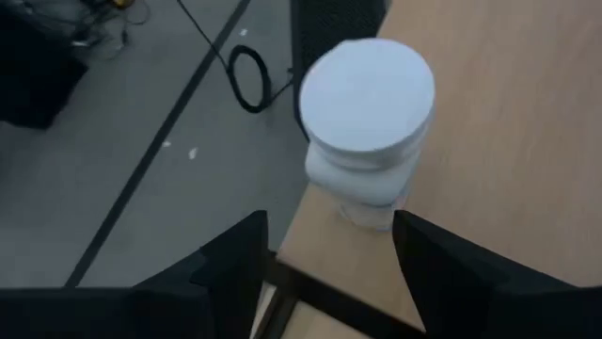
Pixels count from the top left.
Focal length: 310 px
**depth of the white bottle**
8.8 centimetres

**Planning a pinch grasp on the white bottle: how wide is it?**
3.7 centimetres

